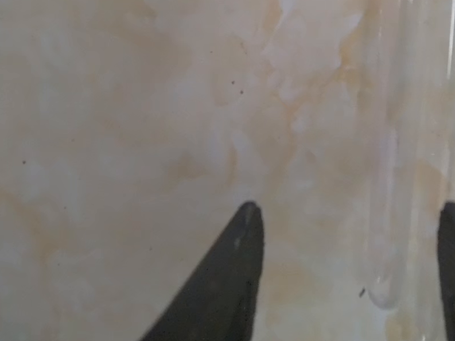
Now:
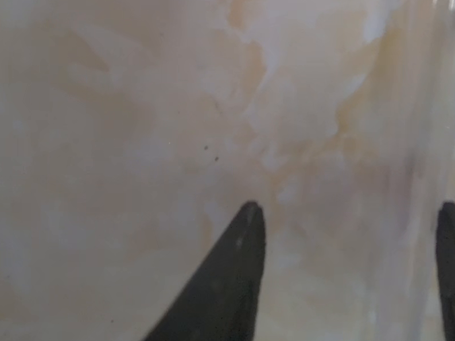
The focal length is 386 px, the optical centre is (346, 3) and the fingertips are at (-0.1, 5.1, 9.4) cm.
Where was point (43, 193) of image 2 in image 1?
[98, 128]
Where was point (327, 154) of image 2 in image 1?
[333, 84]
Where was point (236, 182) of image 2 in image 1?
[258, 112]
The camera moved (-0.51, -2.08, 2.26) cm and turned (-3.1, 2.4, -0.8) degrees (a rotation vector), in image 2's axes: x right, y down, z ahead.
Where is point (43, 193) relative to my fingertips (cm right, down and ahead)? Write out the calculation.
Same point in image 1: (98, 128)
Lens distortion: small
Corrected for the turn = (98, 128) rotated by (3.1, -2.4, 0.8) degrees = (77, 105)
Shift in y = 105 - 193 = -88 px
Pixels from centre = 105 - 3 = 102 px
Depth = (focal length * move down - pixels from centre * move ahead) / shift = (386 * (-2.08) - 102 * 2.26) / (-88) = (-802.88 - 230.52) / (-88) = -1033.4 / (-88) = 11.7 cm
Right of the camera ≈ -9.2 cm
Down from the camera ≈ 5.4 cm
From the fingertips = (right, down, depth) - fingertips = (-9.2, 5.4, 11.7) - (-0.1, 5.1, 9.4) = (-9.1, 0.3, 2.3) cm
Between the fingers? no
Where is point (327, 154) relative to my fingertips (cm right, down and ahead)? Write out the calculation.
Same point in image 1: (333, 84)
Lens distortion: small
Corrected for the turn = (333, 84) rotated by (3.1, -2.4, 0.8) degrees = (316, 62)
Shift in y = 62 - 154 = -92 px
Pixels from centre = 62 - 3 = 59 px
Depth = (focal length * move down - pixels from centre * move ahead) / shift = (386 * (-2.08) - 59 * 2.26) / (-92) = (-802.88 - 133.34) / (-92) = -936.22 / (-92) = 10.2 cm
Right of the camera ≈ -0.5 cm
Down from the camera ≈ 3.7 cm
From the fingertips = (right, down, depth) - fingertips = (-0.5, 3.7, 10.2) - (-0.1, 5.1, 9.4) = (-0.4, -1.4, 0.8) cm
Between the fingers? maybe
